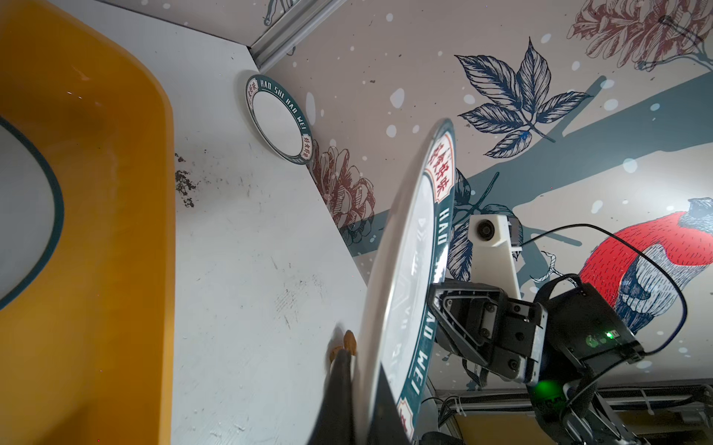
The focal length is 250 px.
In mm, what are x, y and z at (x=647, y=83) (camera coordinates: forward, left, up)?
(385, -450, 192)

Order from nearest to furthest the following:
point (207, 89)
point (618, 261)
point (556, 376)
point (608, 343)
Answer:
point (608, 343)
point (556, 376)
point (207, 89)
point (618, 261)

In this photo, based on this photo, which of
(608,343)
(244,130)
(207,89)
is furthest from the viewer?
(244,130)

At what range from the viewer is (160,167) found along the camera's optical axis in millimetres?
228

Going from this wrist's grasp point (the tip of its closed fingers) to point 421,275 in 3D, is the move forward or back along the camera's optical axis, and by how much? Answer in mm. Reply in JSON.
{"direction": "forward", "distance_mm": 96}

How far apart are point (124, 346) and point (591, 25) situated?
687 millimetres

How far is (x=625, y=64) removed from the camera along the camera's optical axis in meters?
0.387

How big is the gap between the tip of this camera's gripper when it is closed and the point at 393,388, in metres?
0.081

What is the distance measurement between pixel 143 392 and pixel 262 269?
0.198 m

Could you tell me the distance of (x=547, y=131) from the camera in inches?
17.58

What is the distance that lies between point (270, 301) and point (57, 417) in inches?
8.28

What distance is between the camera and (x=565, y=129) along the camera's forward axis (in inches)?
17.20

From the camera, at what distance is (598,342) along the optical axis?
0.242 m

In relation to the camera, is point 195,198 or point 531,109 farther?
point 531,109

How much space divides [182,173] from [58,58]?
0.131 m

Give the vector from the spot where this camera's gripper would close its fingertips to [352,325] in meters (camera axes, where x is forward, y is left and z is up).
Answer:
(0.431, 0.006, -0.161)

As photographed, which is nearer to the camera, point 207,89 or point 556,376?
point 556,376

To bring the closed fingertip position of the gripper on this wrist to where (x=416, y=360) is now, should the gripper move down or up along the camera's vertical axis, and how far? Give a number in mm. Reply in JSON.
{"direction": "down", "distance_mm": 48}

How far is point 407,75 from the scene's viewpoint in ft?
1.622

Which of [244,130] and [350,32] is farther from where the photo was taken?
[350,32]

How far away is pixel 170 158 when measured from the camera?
0.231 m

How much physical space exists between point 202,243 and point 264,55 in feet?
1.469

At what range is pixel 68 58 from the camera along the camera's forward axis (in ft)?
0.698

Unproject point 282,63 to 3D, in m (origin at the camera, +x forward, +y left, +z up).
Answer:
(0.577, 0.168, 0.331)

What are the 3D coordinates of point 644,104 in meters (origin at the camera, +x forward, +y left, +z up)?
(0.393, -0.455, 0.166)

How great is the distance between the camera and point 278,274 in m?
0.396

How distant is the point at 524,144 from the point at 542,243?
0.650 ft
